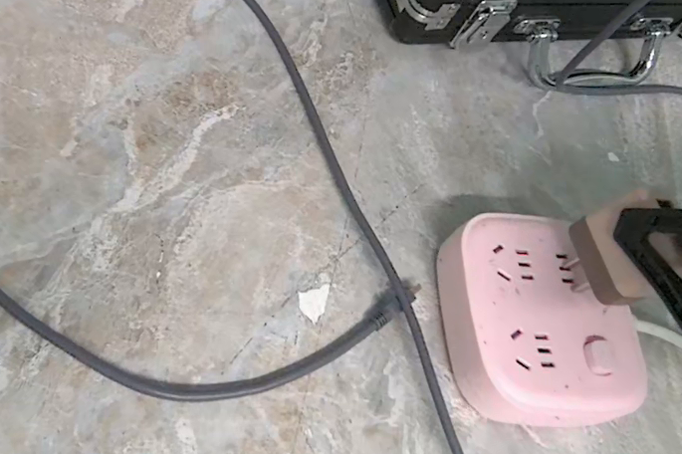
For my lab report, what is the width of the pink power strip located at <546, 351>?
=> 9.4 centimeters.
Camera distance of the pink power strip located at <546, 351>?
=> 32.8 centimeters.
